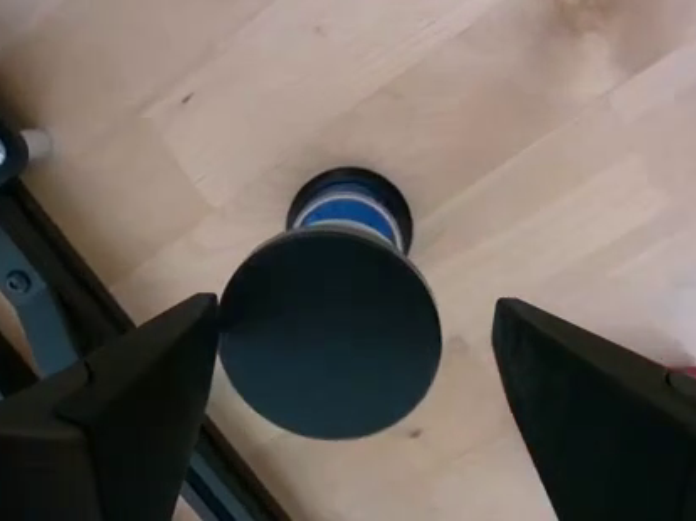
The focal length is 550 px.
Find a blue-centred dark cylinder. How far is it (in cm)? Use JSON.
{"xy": [328, 350], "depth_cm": 10.5}
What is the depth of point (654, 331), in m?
0.206
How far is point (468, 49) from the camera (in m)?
0.189
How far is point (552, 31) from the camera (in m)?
0.185
